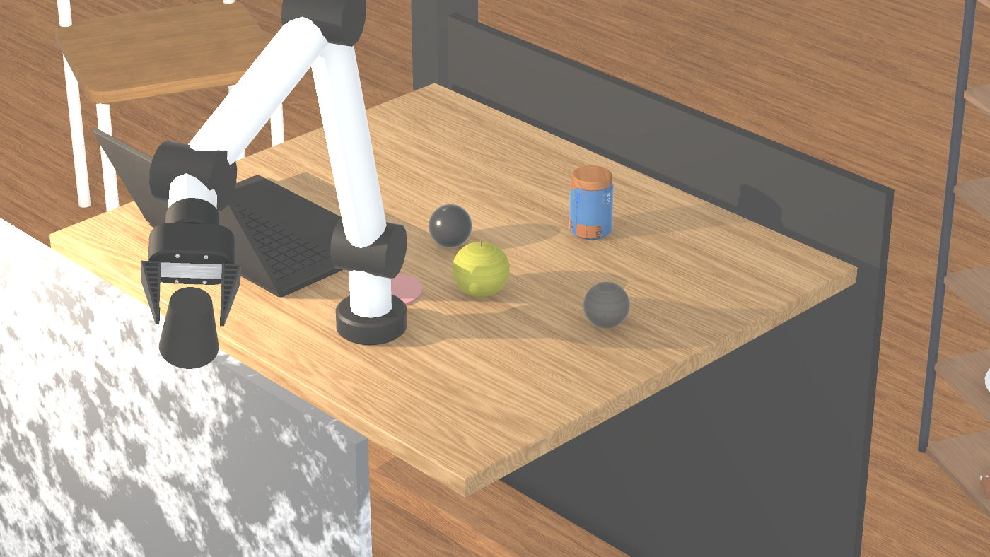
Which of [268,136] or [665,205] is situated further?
[268,136]

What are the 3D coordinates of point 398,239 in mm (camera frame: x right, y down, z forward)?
(-135, -55, 3143)

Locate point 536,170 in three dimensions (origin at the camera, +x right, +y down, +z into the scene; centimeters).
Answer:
(6.7, -17.6, 366.0)

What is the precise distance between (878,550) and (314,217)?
1.30 meters

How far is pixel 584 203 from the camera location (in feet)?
11.21

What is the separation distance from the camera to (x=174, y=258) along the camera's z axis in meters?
2.71

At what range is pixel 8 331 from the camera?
10.731 feet

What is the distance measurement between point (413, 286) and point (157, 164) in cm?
61.2

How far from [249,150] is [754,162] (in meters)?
2.29

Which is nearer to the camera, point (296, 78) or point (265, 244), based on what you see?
point (296, 78)

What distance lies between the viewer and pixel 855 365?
138.22 inches

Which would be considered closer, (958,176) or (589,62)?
(958,176)

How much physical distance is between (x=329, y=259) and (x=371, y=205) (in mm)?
323

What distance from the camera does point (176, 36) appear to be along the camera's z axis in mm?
5035

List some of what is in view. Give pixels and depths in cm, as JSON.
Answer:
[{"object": "jar", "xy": [591, 202], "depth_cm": 341.4}]

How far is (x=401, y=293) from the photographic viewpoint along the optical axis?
3.30 m

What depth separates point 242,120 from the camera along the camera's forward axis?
110.99 inches

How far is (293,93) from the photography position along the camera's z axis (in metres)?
5.87
